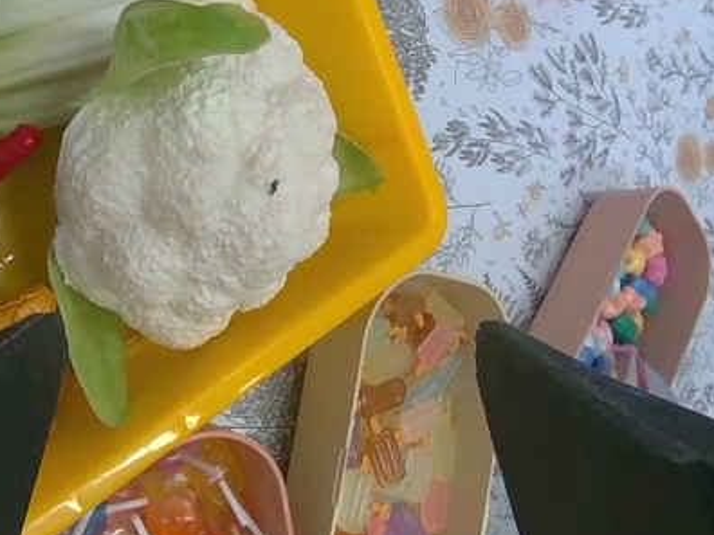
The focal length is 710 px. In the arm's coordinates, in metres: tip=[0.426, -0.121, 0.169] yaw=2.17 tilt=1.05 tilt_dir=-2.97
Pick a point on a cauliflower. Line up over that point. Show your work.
Cauliflower: at (199, 172)
Going straight down, the gripper lands at: (74, 309)
Gap right in the picture ≈ 0.016 m
Gap up in the picture ≈ 0.043 m
Picture right, in the arm's axes = (cos(yaw), sin(yaw)) = (cos(2.17), sin(2.17)) = (-0.564, 0.826)
Picture up, in the arm's axes = (-sin(yaw), cos(yaw)) = (-0.826, -0.564)
Move = gap right · picture right + gap up · picture up = 0.016 · (-0.564, 0.826) + 0.043 · (-0.826, -0.564) = (-0.045, -0.011) m
Goal = tip + move = (0.426, -0.121) + (-0.045, -0.011) = (0.381, -0.132) m
Length of the move = √((-0.045)² + (-0.011)²) = 0.046 m
Lined up before moving (within 0.02 m)? 0.046 ≥ 0.02, so no
